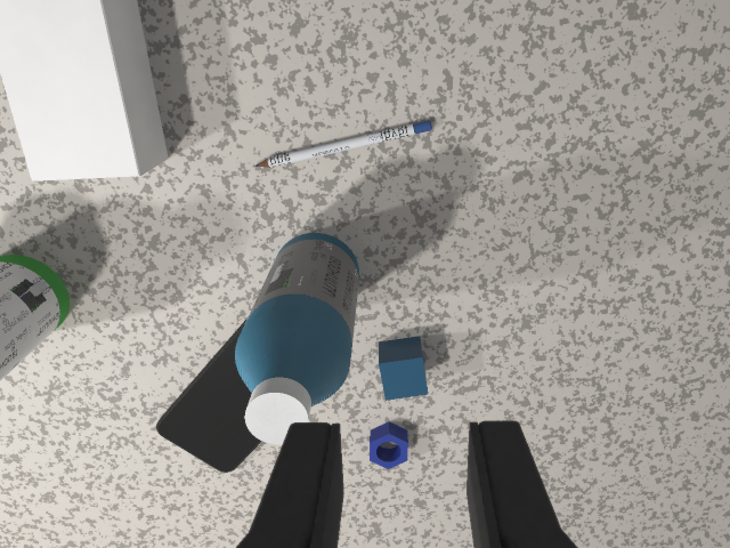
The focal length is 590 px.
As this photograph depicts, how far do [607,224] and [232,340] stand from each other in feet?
0.98

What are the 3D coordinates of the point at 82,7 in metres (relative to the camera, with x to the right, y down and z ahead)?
(-0.154, -0.146, 0.339)

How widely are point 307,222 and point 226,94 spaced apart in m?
0.10

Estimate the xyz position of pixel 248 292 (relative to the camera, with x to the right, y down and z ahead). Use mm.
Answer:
(-88, 14, 461)

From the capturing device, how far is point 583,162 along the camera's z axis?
41.3 cm

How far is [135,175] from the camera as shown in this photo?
0.38 meters

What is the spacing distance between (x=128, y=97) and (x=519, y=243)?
0.28 meters

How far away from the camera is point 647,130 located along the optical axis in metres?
0.40

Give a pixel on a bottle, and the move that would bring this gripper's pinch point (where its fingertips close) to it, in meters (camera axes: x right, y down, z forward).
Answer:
(299, 333), offset (-0.043, -0.008, 0.188)

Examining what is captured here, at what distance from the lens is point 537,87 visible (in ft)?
1.29

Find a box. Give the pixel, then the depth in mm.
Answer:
(78, 86), 356 mm

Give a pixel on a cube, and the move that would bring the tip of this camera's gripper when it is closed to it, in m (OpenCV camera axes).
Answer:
(403, 368), offset (0.020, 0.031, 0.317)

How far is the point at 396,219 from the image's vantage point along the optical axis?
0.43m

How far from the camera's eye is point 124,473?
532 mm

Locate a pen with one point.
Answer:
(347,144)

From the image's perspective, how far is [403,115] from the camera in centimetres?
40.5

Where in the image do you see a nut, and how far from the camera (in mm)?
[392, 453], 508 mm

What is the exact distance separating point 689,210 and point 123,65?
0.39 metres

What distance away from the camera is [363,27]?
385 mm

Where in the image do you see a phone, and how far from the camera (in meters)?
[212,413], 0.496 meters
